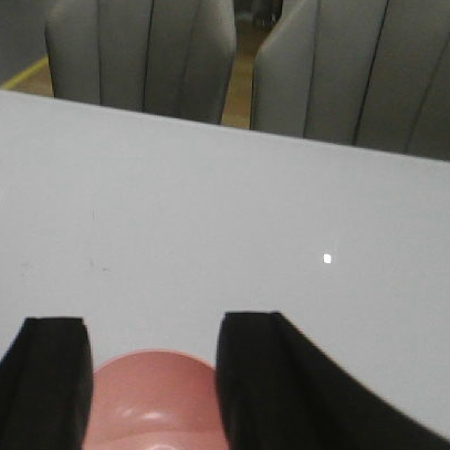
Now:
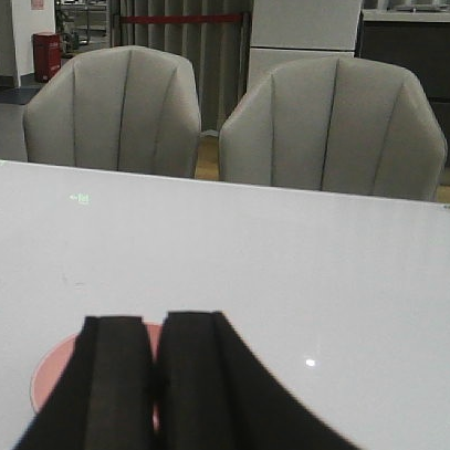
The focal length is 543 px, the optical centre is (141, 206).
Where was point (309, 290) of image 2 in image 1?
[337, 284]
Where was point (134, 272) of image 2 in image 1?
[160, 254]
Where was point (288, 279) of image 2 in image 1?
[316, 268]
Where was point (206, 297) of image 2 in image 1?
[232, 290]
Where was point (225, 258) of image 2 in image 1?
[253, 237]
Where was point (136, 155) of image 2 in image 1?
[165, 72]
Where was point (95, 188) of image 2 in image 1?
[122, 136]
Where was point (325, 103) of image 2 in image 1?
[375, 23]
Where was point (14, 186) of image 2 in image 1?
[39, 131]
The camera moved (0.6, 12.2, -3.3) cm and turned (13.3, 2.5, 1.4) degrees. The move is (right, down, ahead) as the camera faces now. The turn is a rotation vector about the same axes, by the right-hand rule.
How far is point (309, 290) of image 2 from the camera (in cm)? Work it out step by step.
Match in image 1: (337, 284)
Lens distortion: small
Corrected for the turn = (337, 284) rotated by (-13.3, -2.5, -1.4) degrees = (325, 412)
Shift in y = 412 − 290 = 122 px
Pixels from centre = 412 − 206 = 206 px
Depth = (focal length × move down − pixels from centre × move ahead) ÷ shift = (543 × 12.2 − 206 × (-3.3)) ÷ 122 = (6624.6 − (-679.8)) ÷ 122 = 7304.4 ÷ 122 = 59.9 cm
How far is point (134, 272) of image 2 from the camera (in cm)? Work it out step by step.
Match in image 1: (160, 254)
Lens distortion: small
Corrected for the turn = (160, 254) rotated by (-13.3, -2.5, -1.4) degrees = (139, 386)
Shift in y = 386 − 272 = 114 px
Pixels from centre = 386 − 206 = 180 px
Depth = (focal length × move down − pixels from centre × move ahead) ÷ shift = (543 × 12.2 − 180 × (-3.3)) ÷ 114 = (6624.6 − (-594)) ÷ 114 = 7218.6 ÷ 114 = 63.3 cm
